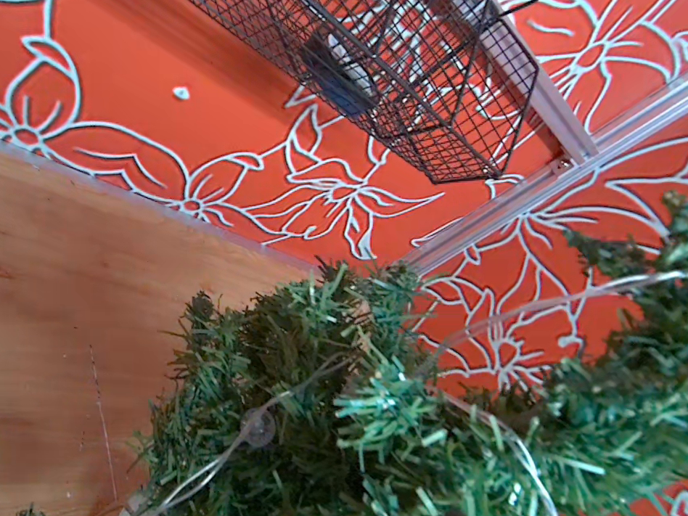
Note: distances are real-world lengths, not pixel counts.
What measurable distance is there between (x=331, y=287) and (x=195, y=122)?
38.7 cm

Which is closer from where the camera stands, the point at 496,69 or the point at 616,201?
the point at 496,69

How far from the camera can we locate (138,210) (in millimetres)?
551

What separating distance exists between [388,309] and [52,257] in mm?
347

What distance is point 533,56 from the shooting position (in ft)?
2.129

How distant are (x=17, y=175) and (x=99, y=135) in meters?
0.105

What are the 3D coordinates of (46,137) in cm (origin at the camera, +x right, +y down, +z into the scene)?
(-32.4, -12.6, 47.4)

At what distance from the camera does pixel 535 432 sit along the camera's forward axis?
0.591 feet

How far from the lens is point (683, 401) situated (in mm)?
174

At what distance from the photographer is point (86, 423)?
366 millimetres

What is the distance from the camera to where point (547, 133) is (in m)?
0.804

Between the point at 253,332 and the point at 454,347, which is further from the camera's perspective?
the point at 454,347

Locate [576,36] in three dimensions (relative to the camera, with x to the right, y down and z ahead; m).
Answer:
(0.258, -0.243, 0.669)

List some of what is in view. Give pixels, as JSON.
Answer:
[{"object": "string lights", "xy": [252, 427]}]

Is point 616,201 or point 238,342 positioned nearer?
point 238,342

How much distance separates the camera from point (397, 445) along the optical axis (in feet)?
0.573

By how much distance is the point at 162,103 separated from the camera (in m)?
0.507

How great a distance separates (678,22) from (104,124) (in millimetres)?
695
